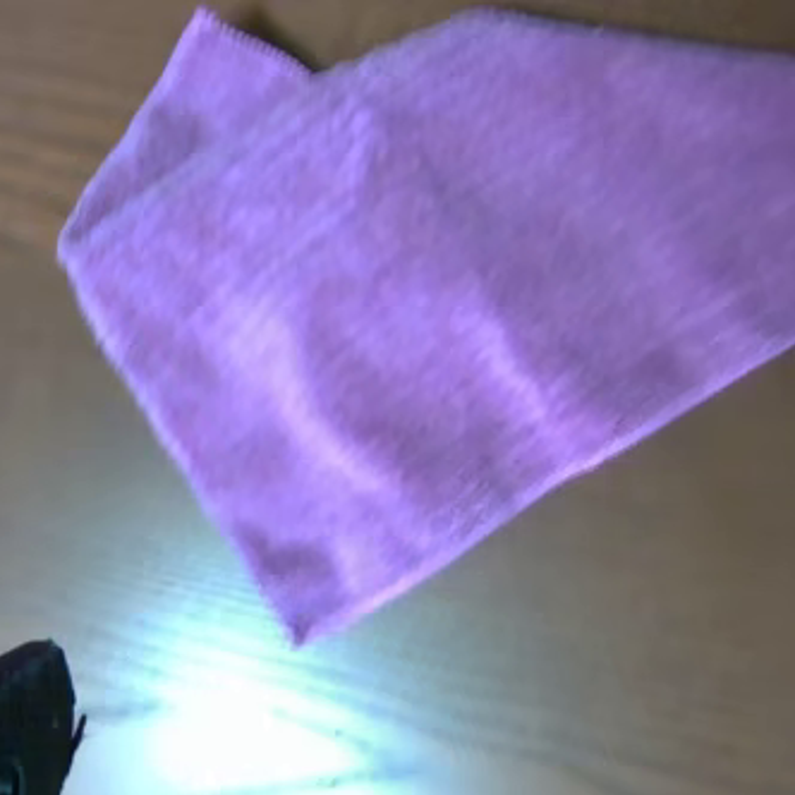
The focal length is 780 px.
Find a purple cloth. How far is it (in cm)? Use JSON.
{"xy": [437, 255], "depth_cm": 27.5}
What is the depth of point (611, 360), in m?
0.281
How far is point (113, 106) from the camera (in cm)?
31.9
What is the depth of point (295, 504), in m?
0.303
